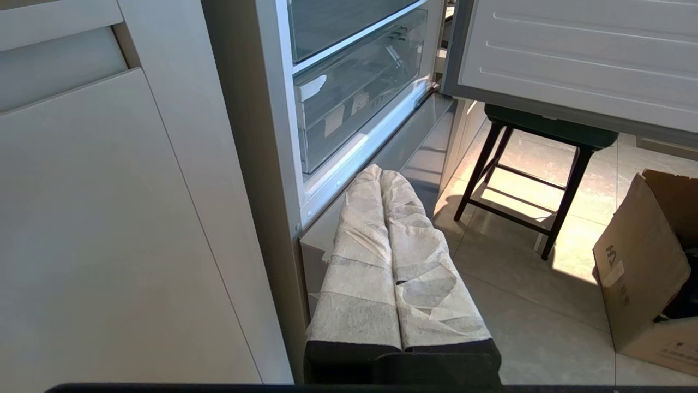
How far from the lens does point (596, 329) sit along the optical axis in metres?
1.239

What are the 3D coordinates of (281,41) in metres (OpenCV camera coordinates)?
(-0.066, -0.159, 0.357)

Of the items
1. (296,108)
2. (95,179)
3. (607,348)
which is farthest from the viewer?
(607,348)

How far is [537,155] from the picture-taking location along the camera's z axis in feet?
6.489

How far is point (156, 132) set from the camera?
0.292 m

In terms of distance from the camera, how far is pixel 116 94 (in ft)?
0.836

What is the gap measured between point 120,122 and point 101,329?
0.182 metres

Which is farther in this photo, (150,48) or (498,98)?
(498,98)

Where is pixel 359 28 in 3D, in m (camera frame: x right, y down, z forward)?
(0.018, -0.256, 0.532)

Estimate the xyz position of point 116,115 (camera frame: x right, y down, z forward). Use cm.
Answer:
(-16.9, -6.2, 26.0)

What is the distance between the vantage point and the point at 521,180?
1788 millimetres

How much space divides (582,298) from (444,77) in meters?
1.049

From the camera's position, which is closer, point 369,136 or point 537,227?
point 369,136

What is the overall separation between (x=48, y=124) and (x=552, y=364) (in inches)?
54.74

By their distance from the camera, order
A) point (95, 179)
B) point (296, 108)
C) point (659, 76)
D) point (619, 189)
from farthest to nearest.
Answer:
point (619, 189), point (659, 76), point (296, 108), point (95, 179)

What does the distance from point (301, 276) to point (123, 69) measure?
1.273 ft

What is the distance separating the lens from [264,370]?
24.59 inches

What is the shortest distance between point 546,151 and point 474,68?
1.503 m

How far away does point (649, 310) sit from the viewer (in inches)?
40.32

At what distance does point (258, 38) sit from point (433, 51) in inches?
23.05

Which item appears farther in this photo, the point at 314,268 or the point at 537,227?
the point at 537,227

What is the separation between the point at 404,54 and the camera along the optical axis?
2.310 feet

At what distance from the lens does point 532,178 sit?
1666 millimetres
